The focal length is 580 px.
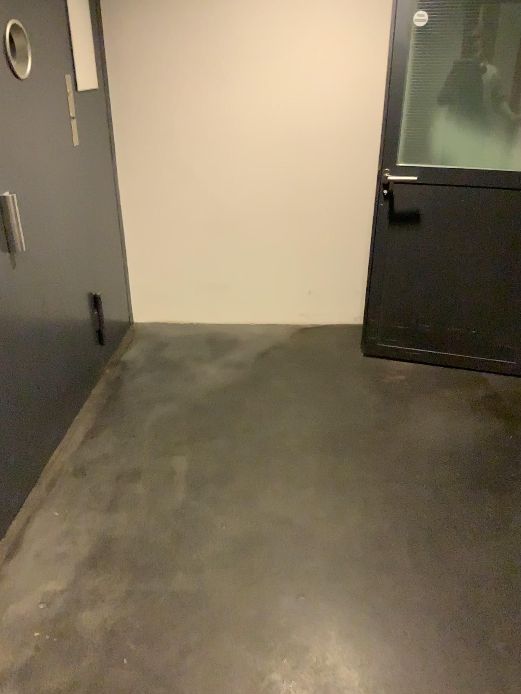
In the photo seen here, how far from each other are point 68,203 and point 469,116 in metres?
1.85

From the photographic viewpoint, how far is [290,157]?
328 centimetres

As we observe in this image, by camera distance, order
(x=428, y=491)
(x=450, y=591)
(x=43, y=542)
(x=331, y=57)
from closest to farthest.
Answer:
1. (x=450, y=591)
2. (x=43, y=542)
3. (x=428, y=491)
4. (x=331, y=57)

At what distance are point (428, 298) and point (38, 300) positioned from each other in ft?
6.29

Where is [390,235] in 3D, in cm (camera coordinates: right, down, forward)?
(67, -53, 297)

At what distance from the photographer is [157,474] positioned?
2.35 metres

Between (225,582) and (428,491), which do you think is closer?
(225,582)

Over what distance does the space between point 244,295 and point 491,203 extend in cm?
155

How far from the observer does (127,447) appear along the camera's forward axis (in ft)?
8.27

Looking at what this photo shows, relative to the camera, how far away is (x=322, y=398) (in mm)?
2881

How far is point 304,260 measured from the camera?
354 cm

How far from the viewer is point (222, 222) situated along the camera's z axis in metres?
3.45

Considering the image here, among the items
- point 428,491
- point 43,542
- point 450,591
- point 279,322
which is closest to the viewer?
point 450,591

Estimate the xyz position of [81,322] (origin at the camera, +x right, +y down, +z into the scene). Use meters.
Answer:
(-0.85, -0.08, 2.76)

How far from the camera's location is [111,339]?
3.29 m

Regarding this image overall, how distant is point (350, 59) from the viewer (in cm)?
305

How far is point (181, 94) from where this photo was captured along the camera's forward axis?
10.3 feet

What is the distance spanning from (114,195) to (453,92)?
1.88m

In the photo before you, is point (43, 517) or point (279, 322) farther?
point (279, 322)

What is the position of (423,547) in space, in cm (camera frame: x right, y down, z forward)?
(56, 71, 197)

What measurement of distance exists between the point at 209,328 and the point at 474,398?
165cm

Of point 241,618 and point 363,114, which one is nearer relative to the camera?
point 241,618

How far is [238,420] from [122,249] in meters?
1.41
